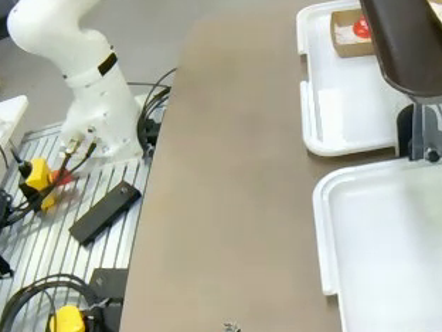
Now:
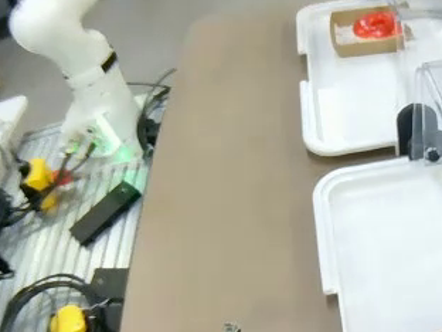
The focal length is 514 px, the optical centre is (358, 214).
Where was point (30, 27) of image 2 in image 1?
[29, 28]
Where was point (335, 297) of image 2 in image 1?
[334, 297]
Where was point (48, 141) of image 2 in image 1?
[49, 140]
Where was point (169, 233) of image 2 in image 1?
[168, 233]
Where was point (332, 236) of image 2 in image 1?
[332, 236]
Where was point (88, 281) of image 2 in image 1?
[87, 281]
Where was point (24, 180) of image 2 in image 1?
[24, 180]
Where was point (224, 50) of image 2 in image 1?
[224, 50]
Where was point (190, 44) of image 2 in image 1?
[190, 44]
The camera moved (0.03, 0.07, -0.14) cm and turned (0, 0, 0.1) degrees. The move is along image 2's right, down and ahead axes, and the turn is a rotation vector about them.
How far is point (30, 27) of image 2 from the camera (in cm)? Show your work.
Match in image 1: (29, 28)
Lens distortion: too large to triangulate
Depth by eye ≈ 71.6 cm
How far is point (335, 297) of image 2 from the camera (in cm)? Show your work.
Match in image 1: (334, 297)
Lens distortion: small
With the camera's turn undone = (334, 297) rotated by (0, 0, -0.1) degrees = (334, 297)
Disparity in x = 334 - 335 = -1 px, too small to triangulate
Depth by eye ≈ 56.1 cm
